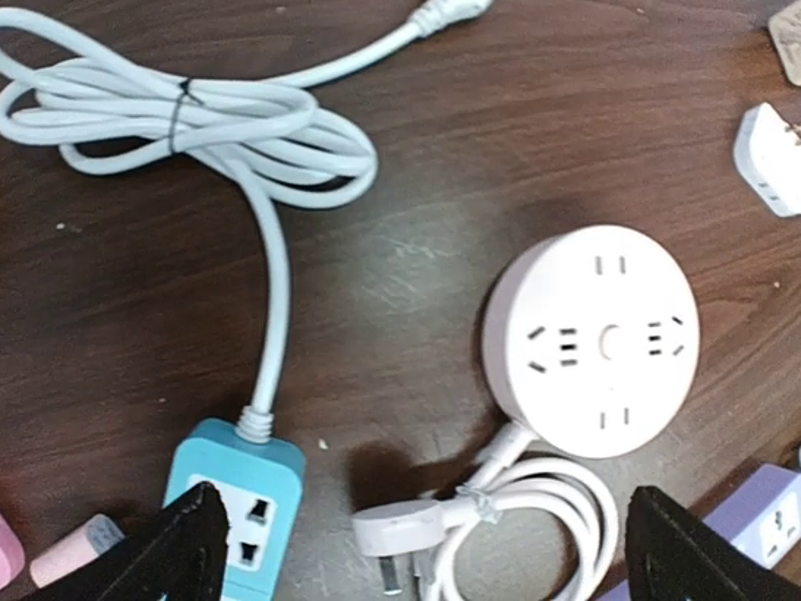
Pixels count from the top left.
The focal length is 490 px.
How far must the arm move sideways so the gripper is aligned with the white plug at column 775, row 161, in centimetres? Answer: Approximately 21.7 centimetres right.
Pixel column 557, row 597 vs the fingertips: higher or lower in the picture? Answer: Pixel column 557, row 597 is lower in the picture.
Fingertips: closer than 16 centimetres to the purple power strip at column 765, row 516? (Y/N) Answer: N
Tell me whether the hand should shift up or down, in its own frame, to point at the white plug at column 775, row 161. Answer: It's up.
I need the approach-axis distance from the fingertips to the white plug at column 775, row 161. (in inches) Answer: 7.5 inches in the pointing direction.
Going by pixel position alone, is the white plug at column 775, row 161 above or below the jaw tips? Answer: The white plug at column 775, row 161 appears above the jaw tips in the shot.
